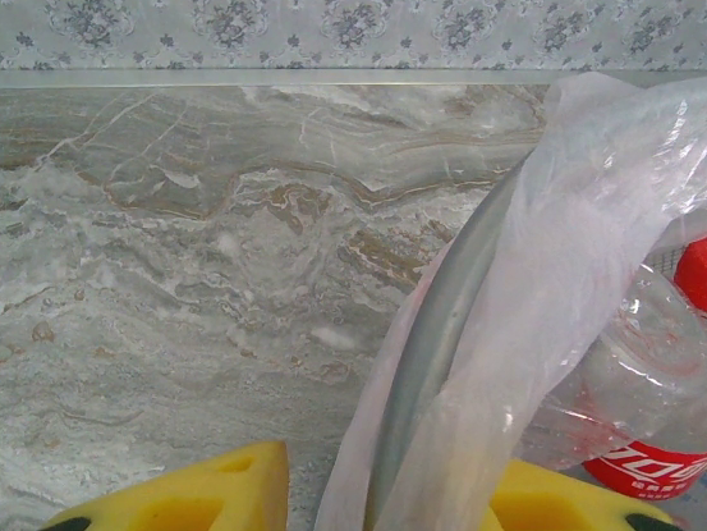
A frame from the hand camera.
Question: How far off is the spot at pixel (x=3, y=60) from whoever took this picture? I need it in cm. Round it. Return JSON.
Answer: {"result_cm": 44}

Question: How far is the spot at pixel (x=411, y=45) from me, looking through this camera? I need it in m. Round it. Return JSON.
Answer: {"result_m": 0.52}

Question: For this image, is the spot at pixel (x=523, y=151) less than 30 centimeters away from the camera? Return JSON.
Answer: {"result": false}

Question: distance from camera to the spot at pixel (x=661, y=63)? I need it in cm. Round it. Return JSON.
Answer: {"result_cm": 62}

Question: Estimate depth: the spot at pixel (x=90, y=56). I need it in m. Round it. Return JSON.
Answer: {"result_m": 0.45}

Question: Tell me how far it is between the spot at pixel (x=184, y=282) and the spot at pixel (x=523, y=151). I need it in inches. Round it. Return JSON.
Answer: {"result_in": 13}

